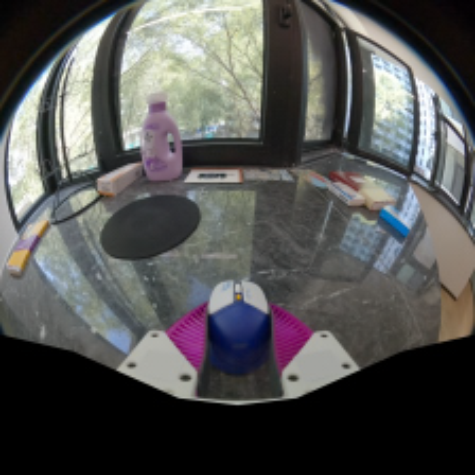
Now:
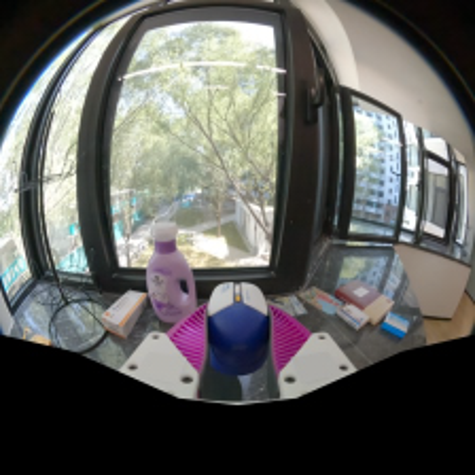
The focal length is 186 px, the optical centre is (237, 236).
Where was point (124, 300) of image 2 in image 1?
[120, 169]
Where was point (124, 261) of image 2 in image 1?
[128, 146]
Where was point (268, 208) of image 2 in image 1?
[256, 88]
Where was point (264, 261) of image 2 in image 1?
[254, 135]
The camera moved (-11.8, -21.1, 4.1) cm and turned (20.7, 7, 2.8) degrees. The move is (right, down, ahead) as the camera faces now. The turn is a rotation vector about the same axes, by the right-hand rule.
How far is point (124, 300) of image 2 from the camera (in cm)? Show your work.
In image 1: (120, 169)
Lens distortion: too large to triangulate
Estimated depth: about 44.6 cm
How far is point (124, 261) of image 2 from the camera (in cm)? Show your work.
In image 1: (128, 146)
Lens distortion: too large to triangulate
Estimated depth: about 55.8 cm
